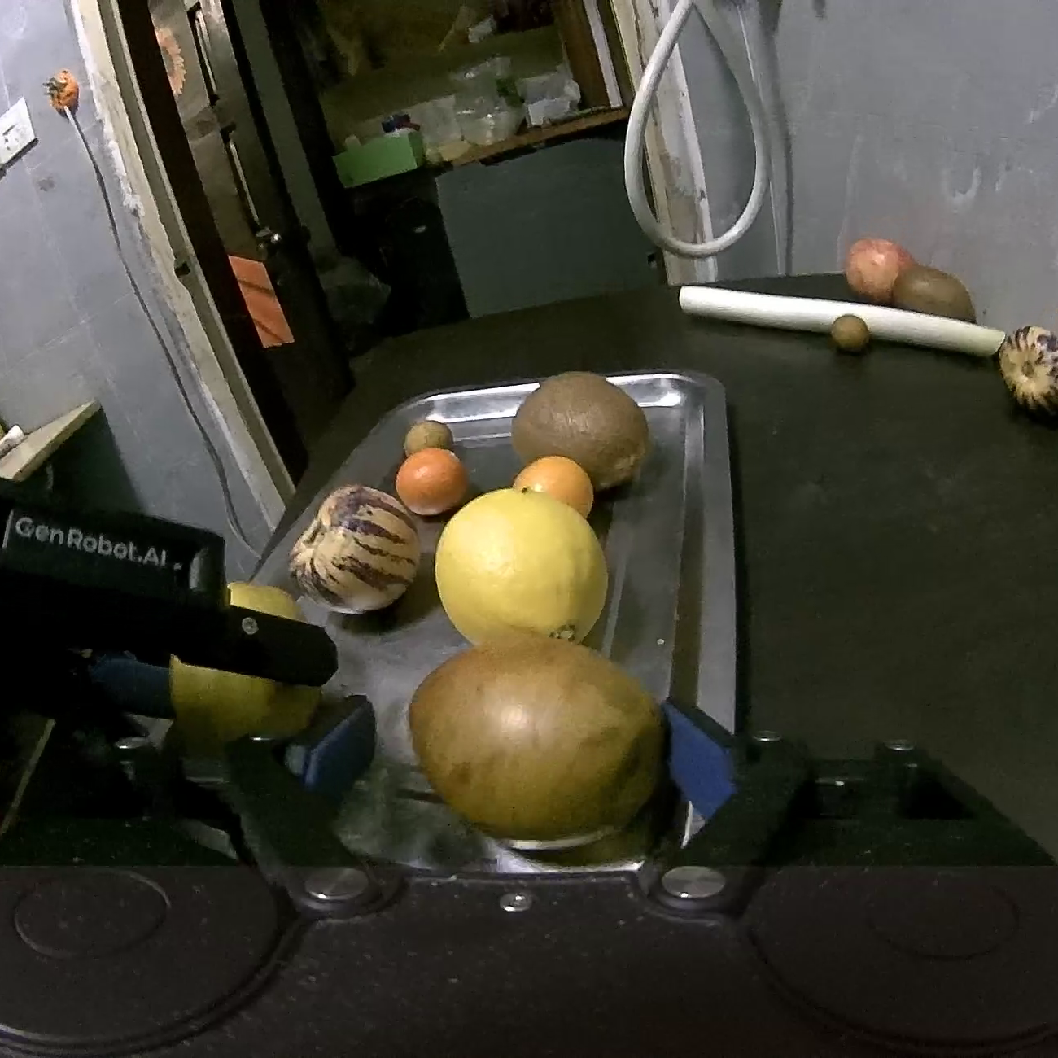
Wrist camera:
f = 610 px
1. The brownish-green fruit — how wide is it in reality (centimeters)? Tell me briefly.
The brownish-green fruit: about 5.6 centimetres.
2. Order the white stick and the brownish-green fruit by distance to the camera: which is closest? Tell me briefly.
Going with the brownish-green fruit.
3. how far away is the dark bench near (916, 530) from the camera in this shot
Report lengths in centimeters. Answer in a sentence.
I'd estimate 21.6 centimetres.
